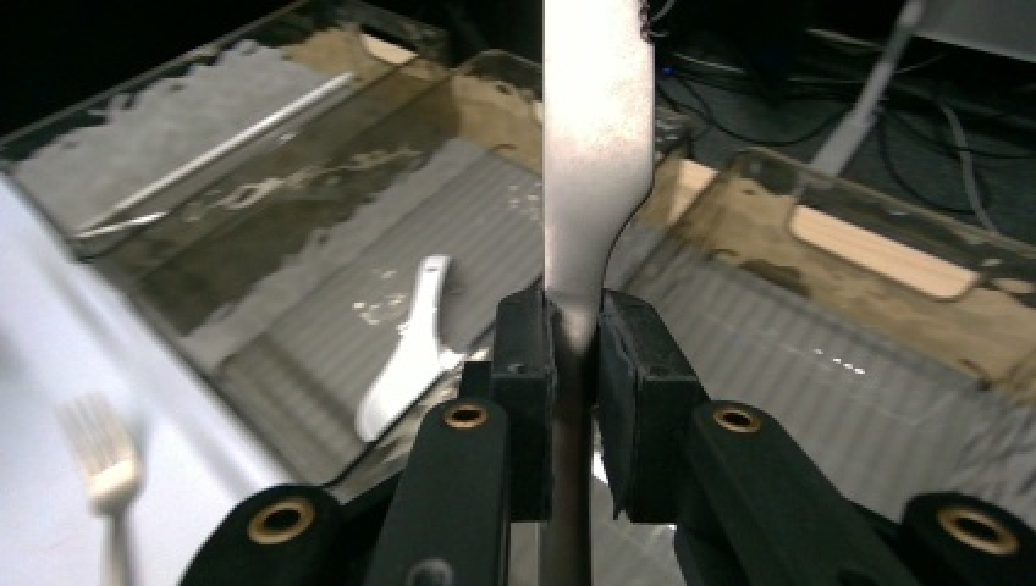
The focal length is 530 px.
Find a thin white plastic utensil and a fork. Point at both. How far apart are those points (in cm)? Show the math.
Thin white plastic utensil: pixel (419, 362), depth ~ 27.9 cm
Fork: pixel (96, 430), depth ~ 28.6 cm
Offset in the image plane ~ 18.1 cm
Depth offset = 28.6 - 27.9 = 0.7 cm
Straight-line distance = sqrt(offset in the image plane**2 + depth offset**2) = sqrt(18.1**2 + 0.7**2) = 18.1 cm
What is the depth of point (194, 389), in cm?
29.7
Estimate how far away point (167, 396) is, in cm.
29.5
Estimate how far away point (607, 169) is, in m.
0.09
